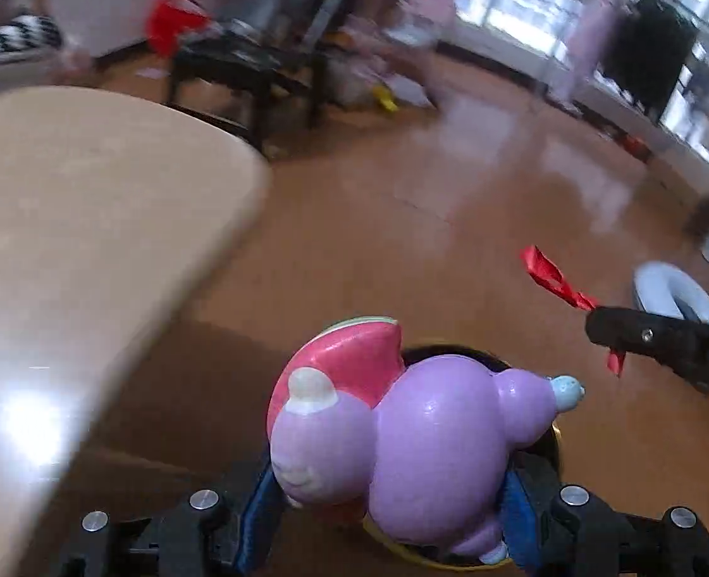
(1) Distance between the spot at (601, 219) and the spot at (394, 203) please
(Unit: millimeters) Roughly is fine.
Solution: 928 mm
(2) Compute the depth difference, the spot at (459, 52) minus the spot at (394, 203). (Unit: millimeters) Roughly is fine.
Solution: 1593 mm
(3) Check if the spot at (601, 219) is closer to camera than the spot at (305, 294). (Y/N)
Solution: N
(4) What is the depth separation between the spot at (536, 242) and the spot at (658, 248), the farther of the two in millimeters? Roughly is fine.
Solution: 273 mm
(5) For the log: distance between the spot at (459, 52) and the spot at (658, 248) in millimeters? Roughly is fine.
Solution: 2190 mm
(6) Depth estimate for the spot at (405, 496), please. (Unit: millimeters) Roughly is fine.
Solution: 75 mm
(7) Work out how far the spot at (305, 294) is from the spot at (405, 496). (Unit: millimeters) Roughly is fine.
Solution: 686 mm
